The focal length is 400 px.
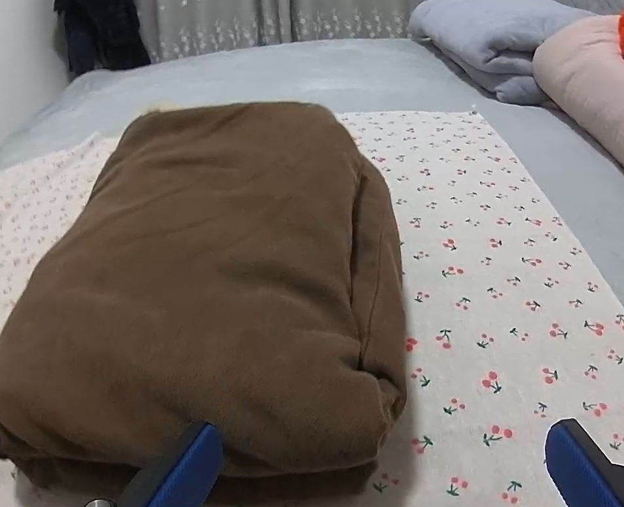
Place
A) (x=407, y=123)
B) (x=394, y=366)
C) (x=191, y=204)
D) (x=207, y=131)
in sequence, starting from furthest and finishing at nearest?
(x=407, y=123) → (x=207, y=131) → (x=191, y=204) → (x=394, y=366)

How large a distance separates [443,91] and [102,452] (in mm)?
829

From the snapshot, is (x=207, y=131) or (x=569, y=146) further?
(x=569, y=146)

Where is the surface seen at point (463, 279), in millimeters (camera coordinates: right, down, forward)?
(122, 20, 309)

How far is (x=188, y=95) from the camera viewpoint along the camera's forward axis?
0.88 metres

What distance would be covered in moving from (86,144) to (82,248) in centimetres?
53.6

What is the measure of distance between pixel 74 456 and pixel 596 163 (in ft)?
2.22

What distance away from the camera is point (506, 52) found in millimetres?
693

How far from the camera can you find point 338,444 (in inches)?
5.44

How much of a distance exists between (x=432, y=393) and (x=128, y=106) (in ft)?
3.23

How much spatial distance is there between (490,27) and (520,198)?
548 millimetres

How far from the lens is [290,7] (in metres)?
2.02

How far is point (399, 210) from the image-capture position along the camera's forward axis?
398mm

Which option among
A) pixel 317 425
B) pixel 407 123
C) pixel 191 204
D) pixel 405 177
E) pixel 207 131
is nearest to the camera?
pixel 317 425

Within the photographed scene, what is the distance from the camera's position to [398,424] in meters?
0.22

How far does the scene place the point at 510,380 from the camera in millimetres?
229

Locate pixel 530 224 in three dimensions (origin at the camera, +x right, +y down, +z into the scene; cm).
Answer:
(21.7, -3.5, 36.2)

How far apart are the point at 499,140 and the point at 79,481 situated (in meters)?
0.62

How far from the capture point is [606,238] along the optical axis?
33.8 centimetres

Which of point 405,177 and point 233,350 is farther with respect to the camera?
point 405,177

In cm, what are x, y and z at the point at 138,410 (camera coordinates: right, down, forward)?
(-8.1, 6.6, 15.9)

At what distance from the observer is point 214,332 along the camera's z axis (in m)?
0.18

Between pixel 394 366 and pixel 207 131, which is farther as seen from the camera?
pixel 207 131
